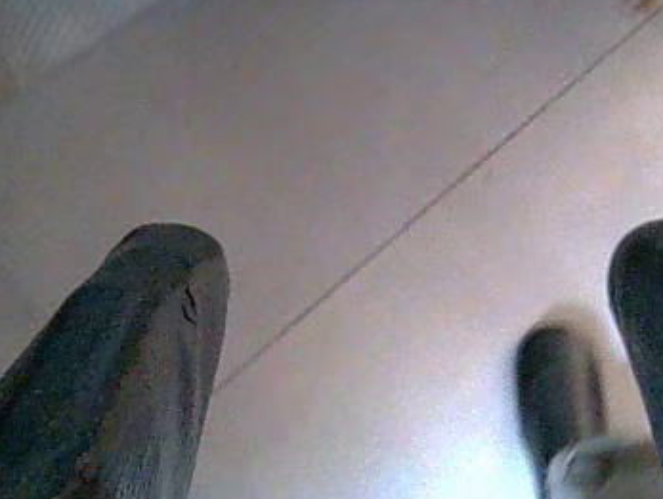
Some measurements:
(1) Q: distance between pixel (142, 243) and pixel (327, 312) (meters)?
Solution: 0.576 m
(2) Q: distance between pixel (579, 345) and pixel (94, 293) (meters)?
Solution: 0.590 m
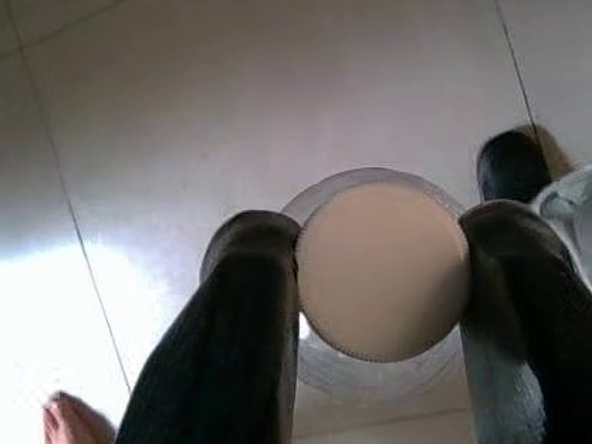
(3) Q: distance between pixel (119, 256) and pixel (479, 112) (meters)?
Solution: 0.491 m
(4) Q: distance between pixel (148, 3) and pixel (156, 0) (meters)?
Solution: 0.013 m
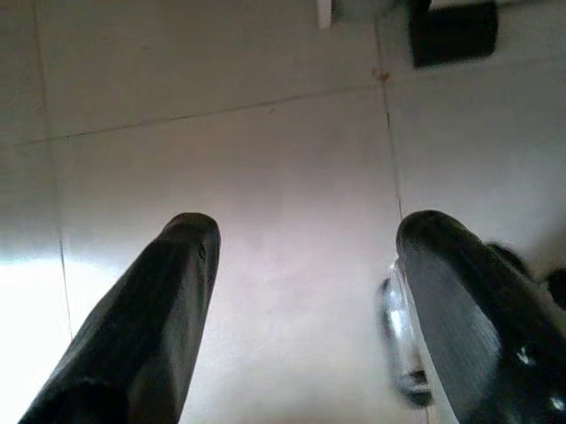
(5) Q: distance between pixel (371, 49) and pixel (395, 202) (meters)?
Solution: 0.248 m
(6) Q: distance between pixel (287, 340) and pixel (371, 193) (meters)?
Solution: 0.270 m
